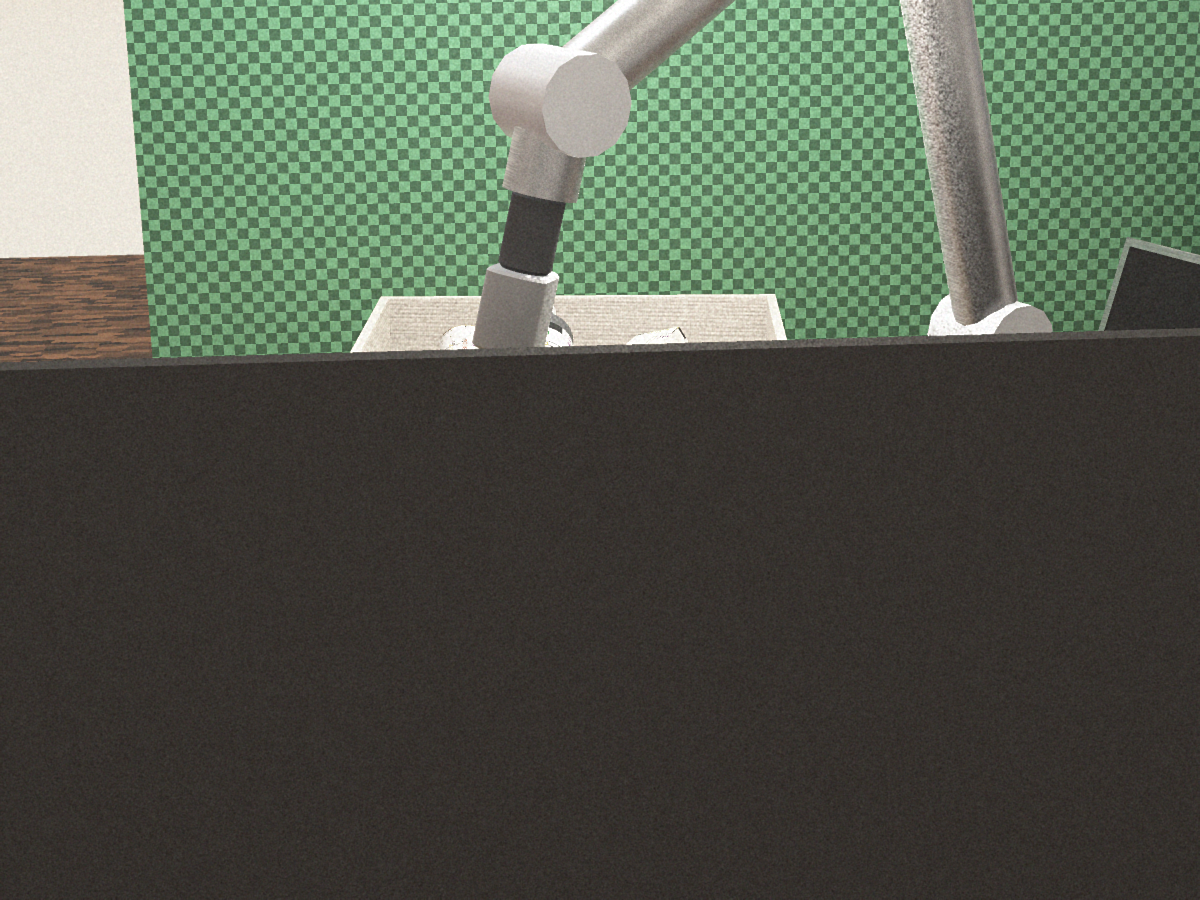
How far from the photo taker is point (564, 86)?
4.653 feet

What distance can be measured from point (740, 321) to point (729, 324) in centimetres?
1.2

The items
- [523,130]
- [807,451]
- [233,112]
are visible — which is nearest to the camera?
[807,451]

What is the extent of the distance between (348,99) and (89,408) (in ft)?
3.436

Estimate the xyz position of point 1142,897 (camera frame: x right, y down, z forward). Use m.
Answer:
(0.389, 0.321, 1.439)

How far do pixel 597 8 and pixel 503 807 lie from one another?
1.138 m

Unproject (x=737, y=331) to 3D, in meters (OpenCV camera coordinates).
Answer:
(0.139, -0.120, 2.036)

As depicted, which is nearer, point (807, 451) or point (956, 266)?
point (807, 451)

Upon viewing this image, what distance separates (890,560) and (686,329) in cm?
72.5

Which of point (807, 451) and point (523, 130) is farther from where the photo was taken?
point (523, 130)

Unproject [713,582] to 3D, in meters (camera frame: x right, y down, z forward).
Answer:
(0.076, 0.089, 1.343)

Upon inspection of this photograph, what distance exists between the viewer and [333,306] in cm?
232.9

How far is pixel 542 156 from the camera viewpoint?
144.6 centimetres

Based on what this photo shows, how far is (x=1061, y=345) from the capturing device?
4.295 ft

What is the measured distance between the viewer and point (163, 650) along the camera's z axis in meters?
1.332

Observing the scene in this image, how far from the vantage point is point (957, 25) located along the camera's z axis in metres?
1.619

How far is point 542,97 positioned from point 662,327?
643 mm

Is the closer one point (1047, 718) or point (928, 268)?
point (1047, 718)

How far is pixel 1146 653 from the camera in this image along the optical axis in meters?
1.381

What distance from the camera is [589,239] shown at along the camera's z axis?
232.5 centimetres

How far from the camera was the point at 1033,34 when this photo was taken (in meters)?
2.288

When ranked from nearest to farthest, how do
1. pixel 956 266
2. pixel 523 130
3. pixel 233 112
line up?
1. pixel 523 130
2. pixel 956 266
3. pixel 233 112

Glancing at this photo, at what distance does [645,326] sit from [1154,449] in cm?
78.1
